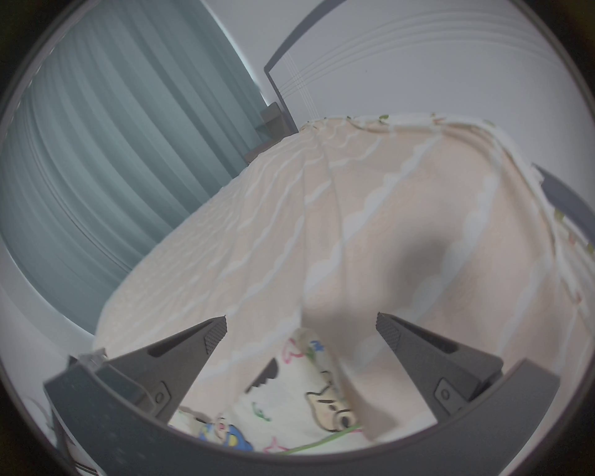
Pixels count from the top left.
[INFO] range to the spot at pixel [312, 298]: 14 cm
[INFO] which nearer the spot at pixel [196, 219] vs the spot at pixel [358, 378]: the spot at pixel [358, 378]
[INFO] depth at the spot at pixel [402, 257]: 10 cm
